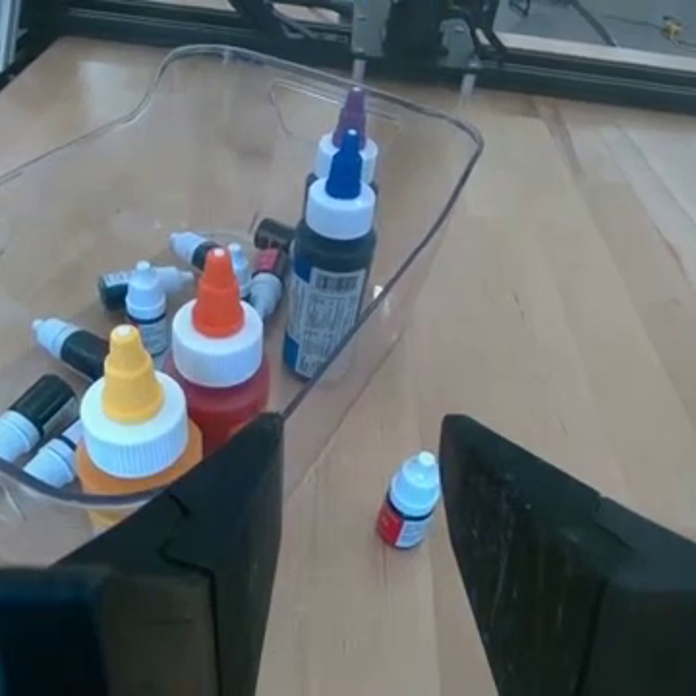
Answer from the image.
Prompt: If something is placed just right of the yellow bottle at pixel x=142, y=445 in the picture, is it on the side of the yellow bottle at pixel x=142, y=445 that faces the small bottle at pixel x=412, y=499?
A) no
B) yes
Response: B) yes

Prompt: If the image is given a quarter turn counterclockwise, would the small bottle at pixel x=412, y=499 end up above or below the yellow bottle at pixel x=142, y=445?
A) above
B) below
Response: A) above

